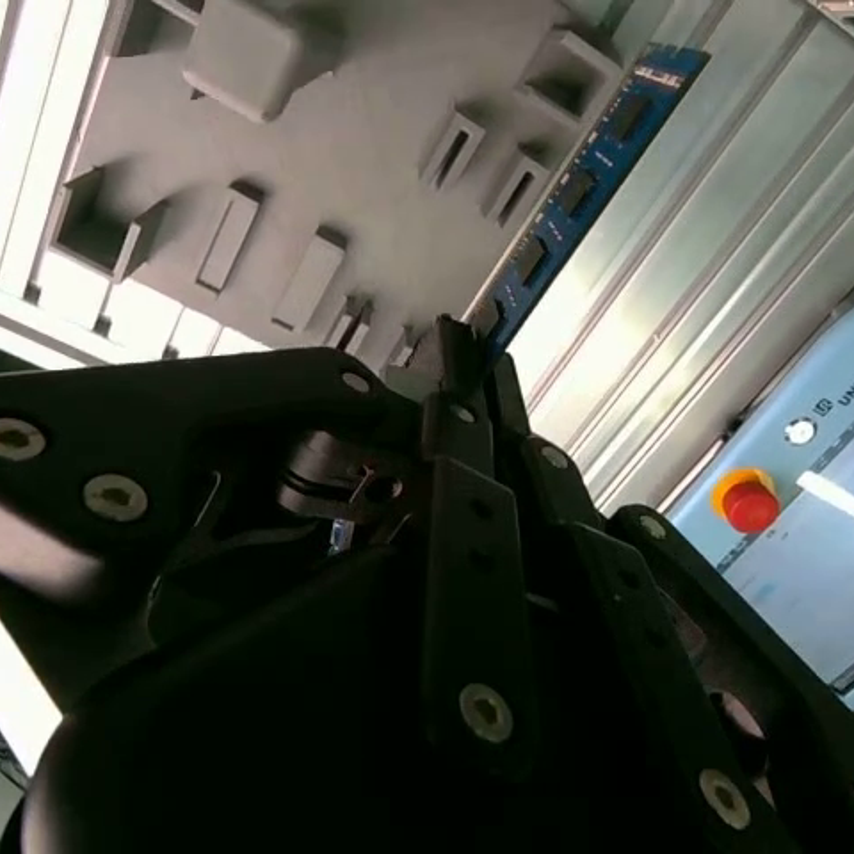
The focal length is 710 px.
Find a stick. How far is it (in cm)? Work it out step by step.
Pixel: (596, 169)
Edges: (501, 304), (682, 47)
Size in pixels = √((682 - 501)² + (304 - 47)²) = 314 px
Physical size ≈ 6.2 cm
Distance from the camera = focal length × physical size / size in pixels = 710 × 6.2 / 314 = 14.0 cm
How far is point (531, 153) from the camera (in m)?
0.34
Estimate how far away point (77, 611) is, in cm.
7.1
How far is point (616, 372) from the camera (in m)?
0.41
